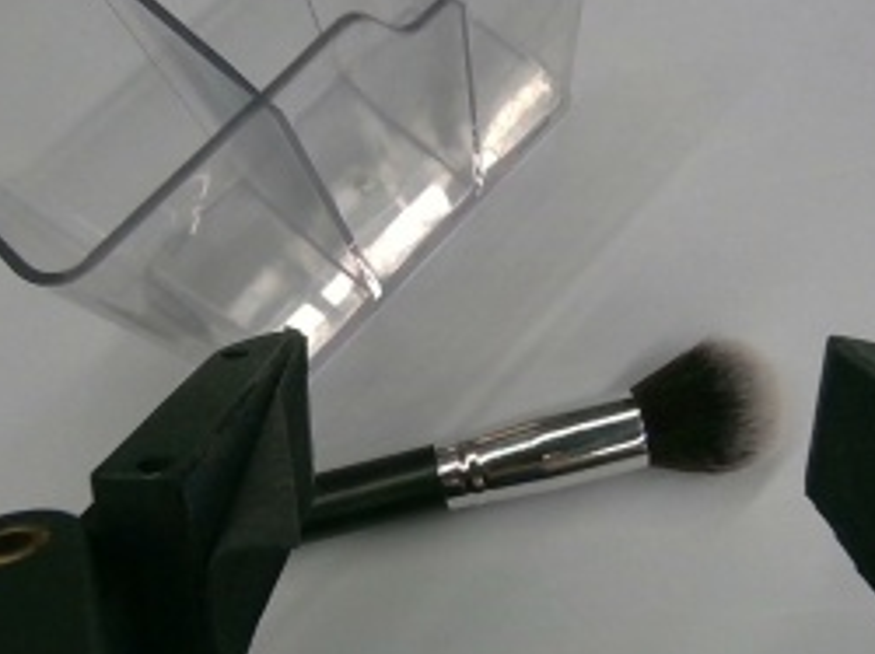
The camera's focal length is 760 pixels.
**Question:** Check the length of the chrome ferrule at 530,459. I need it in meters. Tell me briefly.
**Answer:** The true length of the chrome ferrule at 530,459, not its pixel size, is 0.050 m.

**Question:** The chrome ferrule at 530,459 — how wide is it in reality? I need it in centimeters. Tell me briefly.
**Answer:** The chrome ferrule at 530,459 is roughly 1.7 cm across.

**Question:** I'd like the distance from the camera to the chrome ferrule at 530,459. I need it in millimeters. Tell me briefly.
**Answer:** The distance between the lens and the chrome ferrule at 530,459 is 184 mm.

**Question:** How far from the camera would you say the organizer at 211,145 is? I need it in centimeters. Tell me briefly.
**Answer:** The organizer at 211,145 appears at a camera distance of 11.1 cm.

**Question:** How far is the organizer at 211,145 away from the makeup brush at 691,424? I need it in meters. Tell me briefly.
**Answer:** The organizer at 211,145 and the makeup brush at 691,424 are 0.124 m apart.

